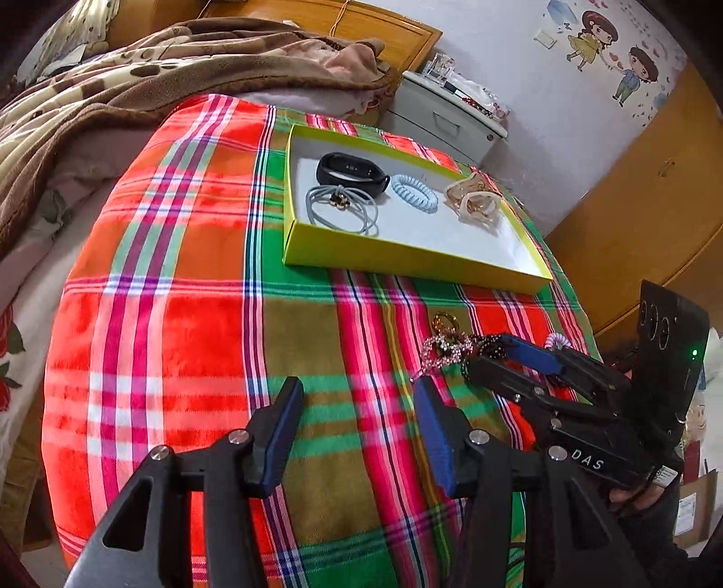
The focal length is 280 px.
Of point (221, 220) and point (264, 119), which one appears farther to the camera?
point (264, 119)

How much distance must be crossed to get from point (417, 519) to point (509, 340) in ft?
0.431

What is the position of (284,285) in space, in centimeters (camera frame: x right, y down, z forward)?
(-4.2, -1.4, 15.4)

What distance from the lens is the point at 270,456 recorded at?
0.072 m

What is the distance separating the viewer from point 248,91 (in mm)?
343

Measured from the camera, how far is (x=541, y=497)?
0.171 feet

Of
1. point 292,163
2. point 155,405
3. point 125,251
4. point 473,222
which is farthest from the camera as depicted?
point 473,222

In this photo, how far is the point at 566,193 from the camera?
3.420 feet

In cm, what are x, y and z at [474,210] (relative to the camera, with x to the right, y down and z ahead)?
(13.5, -11.6, 28.6)

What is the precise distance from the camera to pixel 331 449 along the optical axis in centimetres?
11.9

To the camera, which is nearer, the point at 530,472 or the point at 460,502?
the point at 530,472

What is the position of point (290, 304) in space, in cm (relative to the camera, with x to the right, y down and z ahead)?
(-3.6, -0.4, 14.8)

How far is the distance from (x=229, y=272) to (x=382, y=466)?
13.1 cm

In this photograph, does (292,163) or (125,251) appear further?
(292,163)

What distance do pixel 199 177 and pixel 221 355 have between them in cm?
14.5

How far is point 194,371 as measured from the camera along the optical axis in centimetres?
11.0

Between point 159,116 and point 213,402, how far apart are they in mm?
396

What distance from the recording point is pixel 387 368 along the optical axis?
15.5 centimetres

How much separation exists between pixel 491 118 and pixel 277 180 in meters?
0.954

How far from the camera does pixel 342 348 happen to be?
0.150 meters

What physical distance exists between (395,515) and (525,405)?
9.1 centimetres

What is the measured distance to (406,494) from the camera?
4.71 inches

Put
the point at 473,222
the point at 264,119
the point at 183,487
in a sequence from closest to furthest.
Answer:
the point at 183,487
the point at 264,119
the point at 473,222
